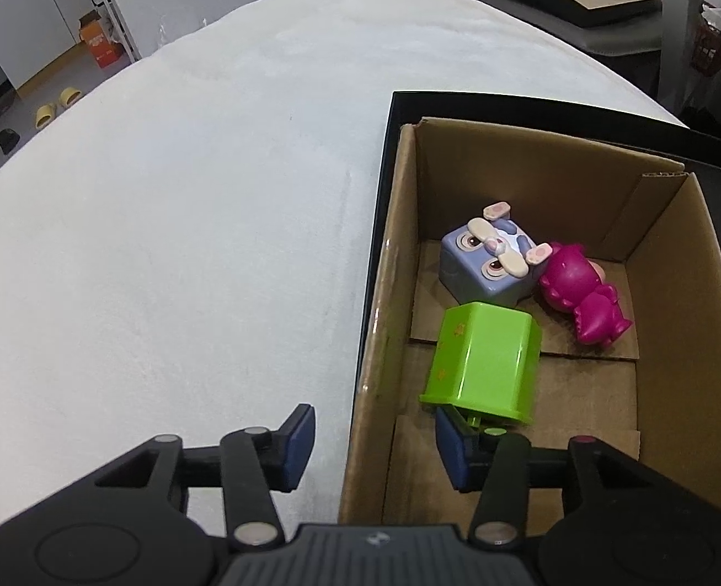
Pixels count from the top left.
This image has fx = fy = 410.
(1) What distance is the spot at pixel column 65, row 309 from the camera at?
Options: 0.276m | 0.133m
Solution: 0.276m
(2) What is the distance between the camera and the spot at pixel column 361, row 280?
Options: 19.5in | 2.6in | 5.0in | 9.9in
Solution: 9.9in
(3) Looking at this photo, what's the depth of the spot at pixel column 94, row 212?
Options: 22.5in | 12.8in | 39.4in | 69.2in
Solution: 12.8in
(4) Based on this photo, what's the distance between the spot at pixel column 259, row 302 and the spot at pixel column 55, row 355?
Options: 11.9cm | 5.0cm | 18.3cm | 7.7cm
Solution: 18.3cm
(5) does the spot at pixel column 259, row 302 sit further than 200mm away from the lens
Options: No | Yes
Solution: Yes
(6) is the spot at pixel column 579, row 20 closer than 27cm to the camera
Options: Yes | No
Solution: No
